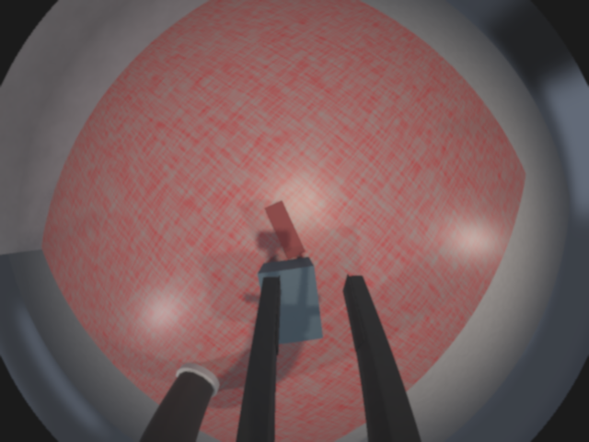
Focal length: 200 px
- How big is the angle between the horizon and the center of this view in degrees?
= 88
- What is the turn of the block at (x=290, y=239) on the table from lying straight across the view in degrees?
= 65
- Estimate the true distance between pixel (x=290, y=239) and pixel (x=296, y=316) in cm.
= 10
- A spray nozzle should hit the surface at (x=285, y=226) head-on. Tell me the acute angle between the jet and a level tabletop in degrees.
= 90
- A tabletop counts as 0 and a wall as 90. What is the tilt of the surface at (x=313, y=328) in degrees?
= 0
